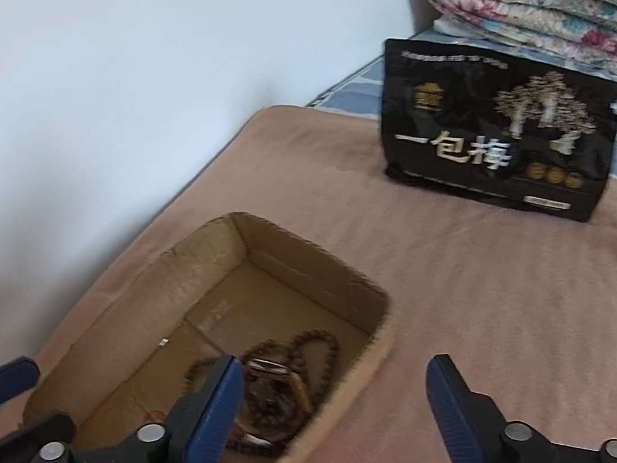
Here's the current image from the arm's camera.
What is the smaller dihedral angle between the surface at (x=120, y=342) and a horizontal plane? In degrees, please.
78
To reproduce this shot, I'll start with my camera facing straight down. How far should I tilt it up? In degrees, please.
47
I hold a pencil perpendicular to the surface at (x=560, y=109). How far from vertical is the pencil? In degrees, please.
79
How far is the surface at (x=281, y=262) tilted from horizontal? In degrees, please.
78
